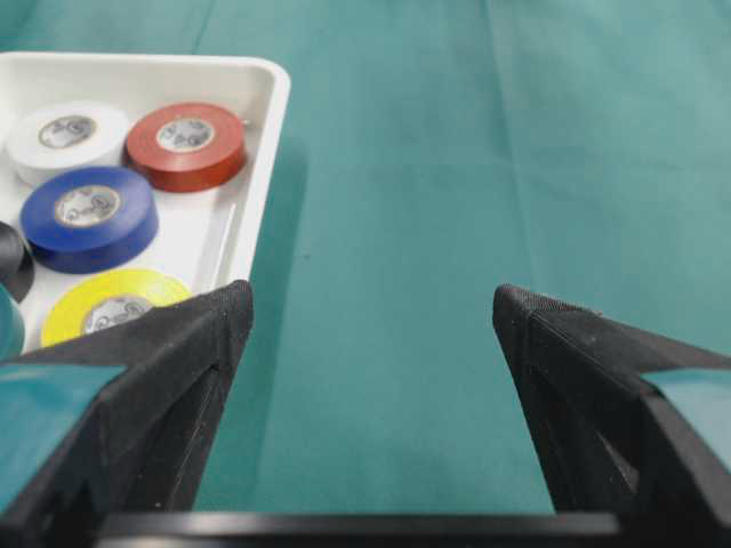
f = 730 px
> From the white tape at (57, 139), how far is the red roll at (186, 145)?
The vector from the white tape at (57, 139) to the red roll at (186, 145) has a length of 3.6 in.
> distance camera the yellow roll at (115, 297)
From the lens, the yellow roll at (115, 297) is about 14.8 in away.
> Can the hand, opened 6.5 in, get around the red roll at (186, 145)?
yes
